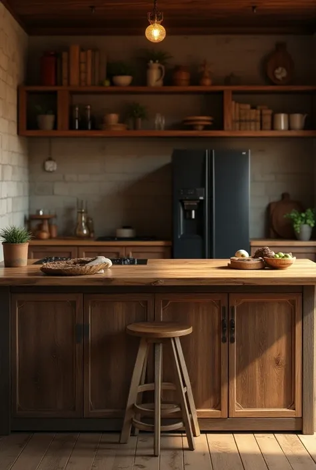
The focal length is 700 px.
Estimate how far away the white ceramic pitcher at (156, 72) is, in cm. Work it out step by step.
Opposite edges: (156, 60), (156, 86)
Physical size ≈ 24.7 cm
Apparent size = 86 − 60 = 26 px
Distance from the camera = focal length × physical size / apparent size = 700 × 24.7 / 26 = 665.0 cm
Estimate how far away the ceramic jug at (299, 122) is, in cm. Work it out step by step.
Opposite edges: (288, 121), (305, 121)
Physical size ≈ 15.5 cm
Apparent size = 305 − 288 = 17 px
Distance from the camera = focal length × physical size / apparent size = 700 × 15.5 / 17 = 638.2 cm
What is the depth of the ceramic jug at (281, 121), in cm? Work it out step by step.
Opposite edges: (280, 112), (280, 130)
Physical size ≈ 16.8 cm
Apparent size = 130 − 112 = 18 px
Distance from the camera = focal length × physical size / apparent size = 700 × 16.8 / 18 = 653.3 cm
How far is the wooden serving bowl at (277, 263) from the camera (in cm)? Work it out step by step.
Opposite edges: (263, 260), (295, 260)
Physical size ≈ 19.1 cm
Apparent size = 295 − 263 = 32 px
Distance from the camera = focal length × physical size / apparent size = 700 × 19.1 / 32 = 417.8 cm
